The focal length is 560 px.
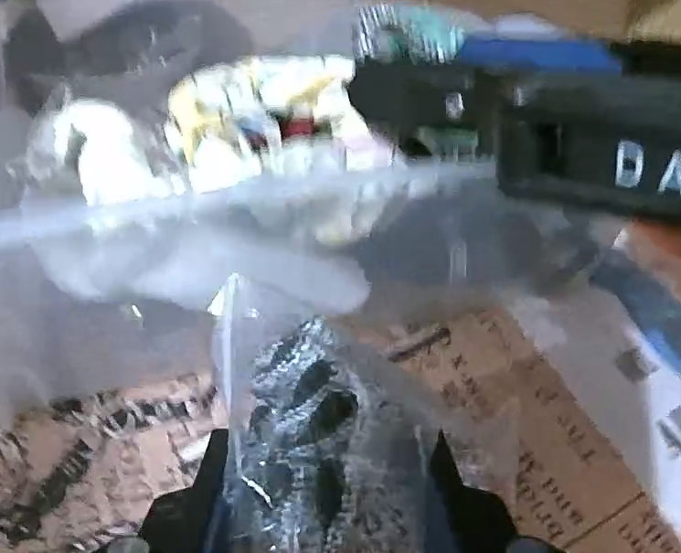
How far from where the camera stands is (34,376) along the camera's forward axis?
139 mm

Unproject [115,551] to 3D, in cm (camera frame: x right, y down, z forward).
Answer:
(-3.5, 4.2, 7.4)

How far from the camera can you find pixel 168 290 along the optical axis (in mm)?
139

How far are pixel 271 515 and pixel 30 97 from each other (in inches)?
9.48

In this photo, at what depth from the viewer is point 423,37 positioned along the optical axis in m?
0.19

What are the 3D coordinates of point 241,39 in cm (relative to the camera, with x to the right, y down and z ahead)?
(-5.1, -12.6, 27.6)

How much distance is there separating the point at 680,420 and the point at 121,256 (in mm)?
209

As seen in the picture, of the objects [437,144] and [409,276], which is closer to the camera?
[437,144]

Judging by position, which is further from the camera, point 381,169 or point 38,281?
point 381,169

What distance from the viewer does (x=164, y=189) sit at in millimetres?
120

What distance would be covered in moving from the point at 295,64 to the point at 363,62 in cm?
4.8

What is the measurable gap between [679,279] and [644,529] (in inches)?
6.45

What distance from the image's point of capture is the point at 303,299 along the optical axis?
0.552 feet

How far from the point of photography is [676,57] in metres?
0.14

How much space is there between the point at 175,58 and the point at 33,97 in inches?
3.04

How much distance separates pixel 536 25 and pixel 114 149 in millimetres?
433

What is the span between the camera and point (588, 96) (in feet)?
0.26

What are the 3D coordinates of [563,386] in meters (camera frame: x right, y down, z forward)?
(0.083, 0.040, 0.195)

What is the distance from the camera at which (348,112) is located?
165mm

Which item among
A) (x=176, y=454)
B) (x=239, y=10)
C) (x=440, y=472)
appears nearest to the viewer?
(x=440, y=472)

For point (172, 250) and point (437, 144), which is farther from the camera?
point (437, 144)

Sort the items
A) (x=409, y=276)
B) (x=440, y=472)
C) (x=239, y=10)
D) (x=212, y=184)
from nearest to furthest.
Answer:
1. (x=440, y=472)
2. (x=212, y=184)
3. (x=409, y=276)
4. (x=239, y=10)

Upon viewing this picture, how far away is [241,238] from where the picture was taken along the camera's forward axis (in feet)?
0.45
